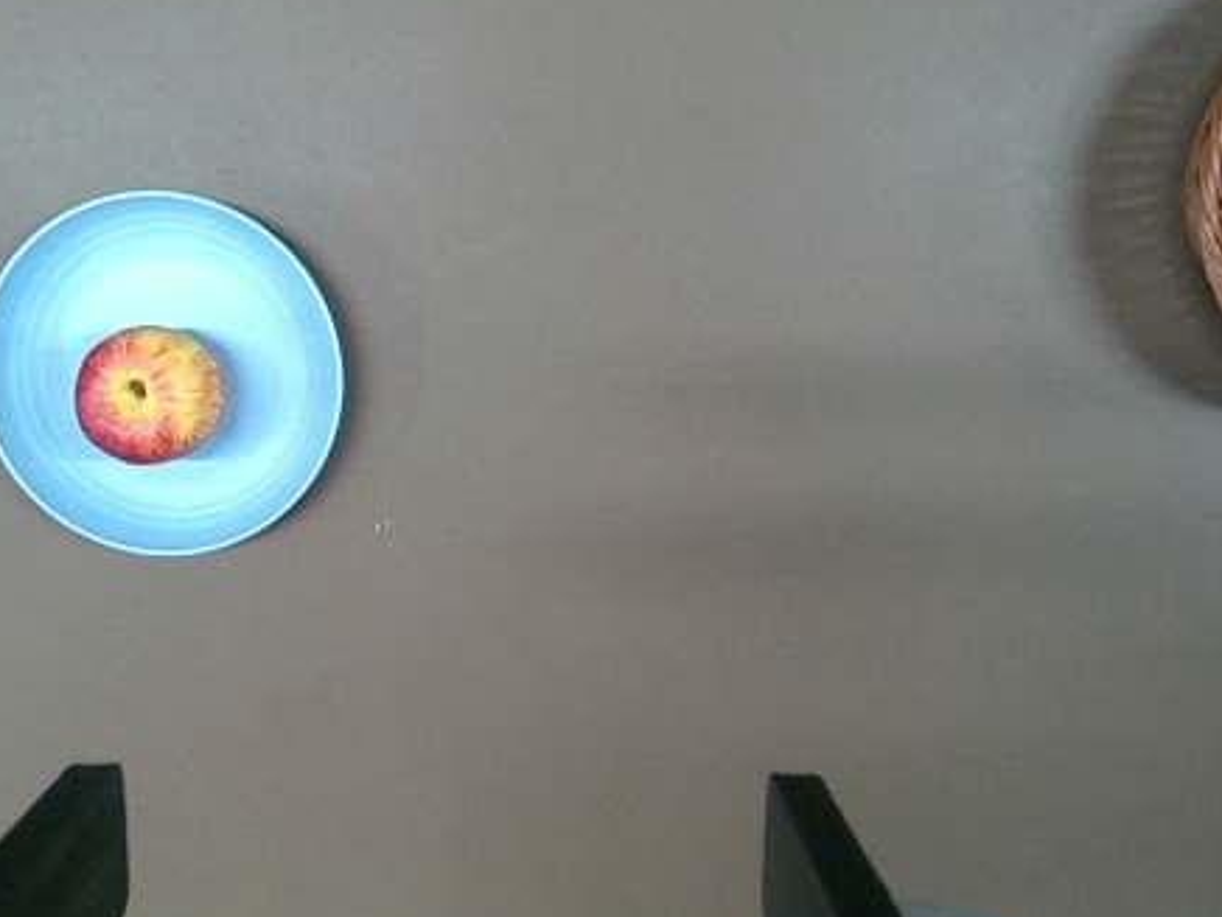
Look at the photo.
**Question:** If a marble started at the apple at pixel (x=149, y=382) and rolled straight toward the right edge of the photo, would it cross the photo's centre line? Answer in JSON.
**Answer:** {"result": "yes"}

**Question:** Comparing the blue plate at pixel (x=175, y=259) with the apple, is it an error to call the blue plate at pixel (x=175, y=259) the smaller one? Answer in JSON.
**Answer:** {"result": "yes"}

**Question:** If each were laid down on its own shelf, which would need the shorter shelf, the blue plate at pixel (x=175, y=259) or the apple? Answer in JSON.
**Answer:** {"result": "the apple"}

**Question:** Facing the lens head-on, would the apple be off to your right or left? Answer in JSON.
**Answer:** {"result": "right"}

